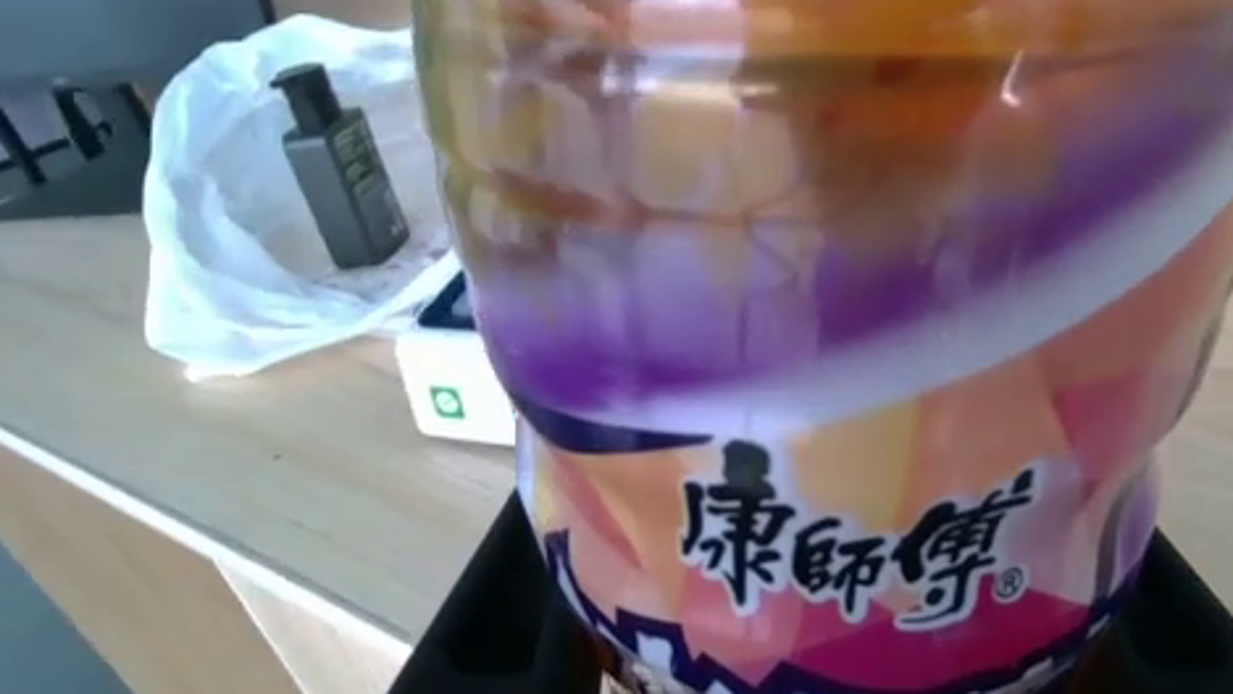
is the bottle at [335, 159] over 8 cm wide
No
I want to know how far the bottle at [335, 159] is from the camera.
It's 598 mm away.
